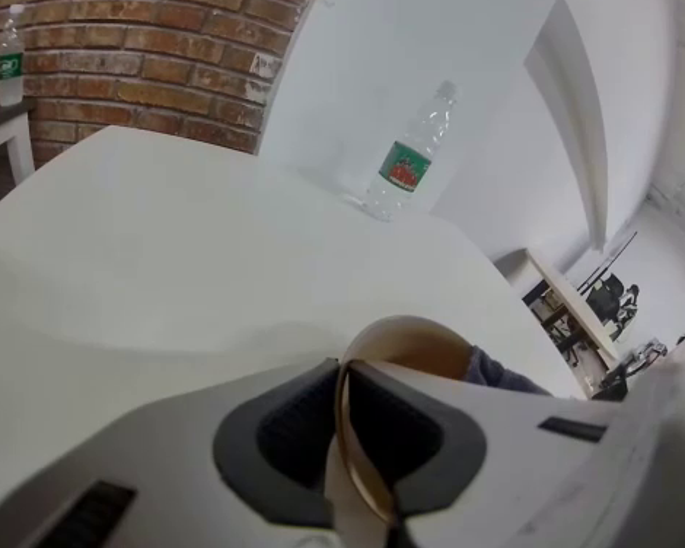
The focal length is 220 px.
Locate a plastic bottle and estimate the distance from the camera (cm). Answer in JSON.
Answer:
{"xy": [408, 162], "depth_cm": 26.9}

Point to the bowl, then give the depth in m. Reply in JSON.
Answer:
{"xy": [408, 340], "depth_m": 0.134}

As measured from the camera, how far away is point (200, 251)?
147 mm

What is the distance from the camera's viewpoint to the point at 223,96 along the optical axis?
33.3cm

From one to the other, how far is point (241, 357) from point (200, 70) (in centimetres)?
52.5

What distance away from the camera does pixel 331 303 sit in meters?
0.175

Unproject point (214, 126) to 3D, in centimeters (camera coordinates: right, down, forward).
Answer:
(-28.2, -32.1, 37.3)

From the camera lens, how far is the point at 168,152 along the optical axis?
0.674ft

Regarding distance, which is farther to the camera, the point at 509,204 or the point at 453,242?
the point at 509,204

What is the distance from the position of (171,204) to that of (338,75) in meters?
0.287

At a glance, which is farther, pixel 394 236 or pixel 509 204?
pixel 509 204

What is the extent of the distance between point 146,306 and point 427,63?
1.524 feet

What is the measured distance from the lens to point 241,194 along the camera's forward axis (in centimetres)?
21.8

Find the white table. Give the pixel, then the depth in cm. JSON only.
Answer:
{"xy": [147, 249], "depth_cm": 12.4}

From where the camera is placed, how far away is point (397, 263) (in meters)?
0.267

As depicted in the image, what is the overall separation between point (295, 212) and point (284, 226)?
36mm

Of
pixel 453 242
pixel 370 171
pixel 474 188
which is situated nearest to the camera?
pixel 370 171

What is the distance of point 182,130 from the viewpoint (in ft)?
1.154

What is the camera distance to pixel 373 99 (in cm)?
28.3

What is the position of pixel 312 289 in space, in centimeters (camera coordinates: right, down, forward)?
(-2.4, 1.3, 17.6)
